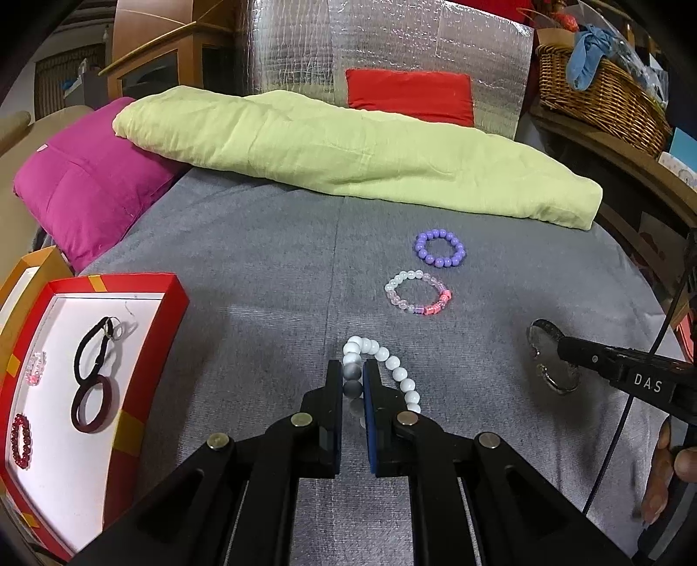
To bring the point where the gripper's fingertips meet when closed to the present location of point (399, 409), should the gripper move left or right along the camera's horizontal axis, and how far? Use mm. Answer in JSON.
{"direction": "right", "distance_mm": 17}

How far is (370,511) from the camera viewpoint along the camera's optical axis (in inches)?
4.28

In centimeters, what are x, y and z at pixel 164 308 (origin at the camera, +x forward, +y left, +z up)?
(16.2, 13.4, -0.7)

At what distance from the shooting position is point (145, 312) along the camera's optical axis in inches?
7.29

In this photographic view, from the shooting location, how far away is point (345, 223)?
299mm

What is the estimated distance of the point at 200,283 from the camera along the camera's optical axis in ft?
0.73

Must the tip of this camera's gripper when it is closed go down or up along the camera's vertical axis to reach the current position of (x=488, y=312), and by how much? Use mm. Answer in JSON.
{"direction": "up", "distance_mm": 23}

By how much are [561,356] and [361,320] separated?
6.51 inches

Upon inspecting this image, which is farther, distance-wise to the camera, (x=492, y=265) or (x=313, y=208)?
(x=313, y=208)

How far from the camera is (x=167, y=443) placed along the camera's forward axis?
0.12 metres

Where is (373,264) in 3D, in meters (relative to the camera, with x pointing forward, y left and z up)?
(0.250, -0.024, 0.033)

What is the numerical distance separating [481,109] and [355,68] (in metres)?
0.45

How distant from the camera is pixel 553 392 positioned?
152mm

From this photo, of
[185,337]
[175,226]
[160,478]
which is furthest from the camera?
[175,226]

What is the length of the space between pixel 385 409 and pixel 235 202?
1.104 ft

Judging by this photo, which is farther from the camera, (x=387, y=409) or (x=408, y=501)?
(x=408, y=501)

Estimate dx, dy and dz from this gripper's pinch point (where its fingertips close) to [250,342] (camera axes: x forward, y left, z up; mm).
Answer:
(54, 71, 3)

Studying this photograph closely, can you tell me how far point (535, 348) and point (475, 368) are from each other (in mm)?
68

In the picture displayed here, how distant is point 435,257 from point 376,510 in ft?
0.76

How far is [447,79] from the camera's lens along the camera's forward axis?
23.28 inches

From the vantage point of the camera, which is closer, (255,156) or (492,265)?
(492,265)

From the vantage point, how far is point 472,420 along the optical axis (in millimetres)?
145

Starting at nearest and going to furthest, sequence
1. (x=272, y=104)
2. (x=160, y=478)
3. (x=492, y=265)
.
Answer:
(x=160, y=478), (x=492, y=265), (x=272, y=104)

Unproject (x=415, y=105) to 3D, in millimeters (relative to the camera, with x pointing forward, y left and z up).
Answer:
(638, -204, 589)

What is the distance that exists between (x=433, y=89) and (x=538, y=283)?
0.73 meters

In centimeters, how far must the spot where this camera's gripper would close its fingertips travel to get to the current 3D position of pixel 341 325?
7.1

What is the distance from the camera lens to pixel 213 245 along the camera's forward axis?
0.26 m
